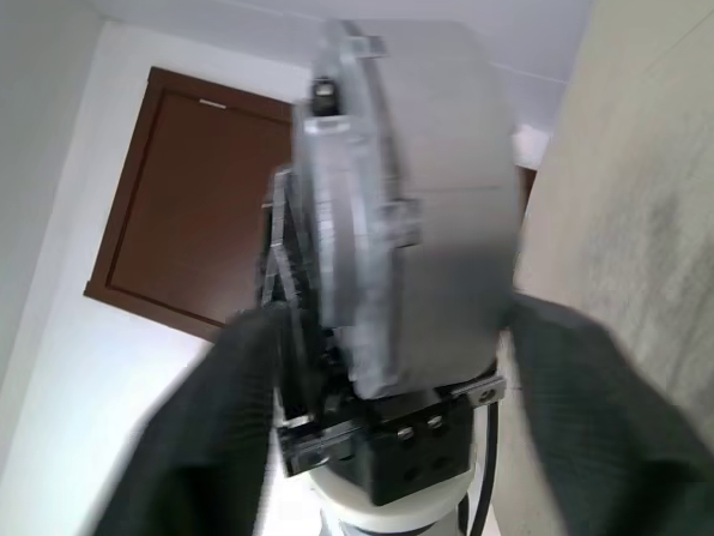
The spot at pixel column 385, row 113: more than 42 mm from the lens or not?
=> yes
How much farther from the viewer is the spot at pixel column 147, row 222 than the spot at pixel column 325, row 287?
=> 1219 mm
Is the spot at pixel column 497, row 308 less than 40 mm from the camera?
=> no
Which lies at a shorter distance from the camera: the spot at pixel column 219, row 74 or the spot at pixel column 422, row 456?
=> the spot at pixel column 422, row 456
